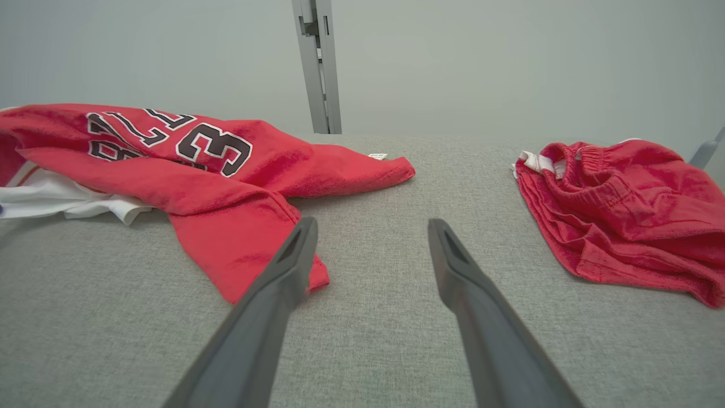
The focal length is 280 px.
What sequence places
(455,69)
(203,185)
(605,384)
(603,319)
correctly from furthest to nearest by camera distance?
(455,69) > (203,185) > (603,319) > (605,384)

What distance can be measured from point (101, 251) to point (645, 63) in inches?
38.08

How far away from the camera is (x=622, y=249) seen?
195mm

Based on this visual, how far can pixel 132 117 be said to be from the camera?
28.0 cm

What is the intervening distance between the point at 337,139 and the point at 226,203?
20.2cm

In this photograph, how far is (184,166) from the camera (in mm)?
260

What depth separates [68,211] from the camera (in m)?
0.26

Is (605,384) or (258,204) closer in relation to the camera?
(605,384)

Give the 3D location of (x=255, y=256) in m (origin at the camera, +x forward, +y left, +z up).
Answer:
(0.198, 0.075, -0.038)

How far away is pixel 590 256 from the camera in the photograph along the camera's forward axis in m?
0.19

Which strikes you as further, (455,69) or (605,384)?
(455,69)

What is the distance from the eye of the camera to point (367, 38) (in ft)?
1.98

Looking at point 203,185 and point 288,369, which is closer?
point 288,369

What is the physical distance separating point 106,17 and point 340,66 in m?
0.55

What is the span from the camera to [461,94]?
0.65 m

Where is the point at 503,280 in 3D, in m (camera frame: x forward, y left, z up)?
(0.197, -0.099, -0.055)

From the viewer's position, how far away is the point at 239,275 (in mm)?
189

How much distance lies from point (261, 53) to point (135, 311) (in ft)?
2.03

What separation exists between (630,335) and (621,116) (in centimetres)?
71.8

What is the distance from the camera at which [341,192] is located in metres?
0.27

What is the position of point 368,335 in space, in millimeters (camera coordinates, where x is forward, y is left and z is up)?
(171, -4, -81)

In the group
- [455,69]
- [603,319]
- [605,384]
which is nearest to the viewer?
[605,384]

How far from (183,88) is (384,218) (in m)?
0.72
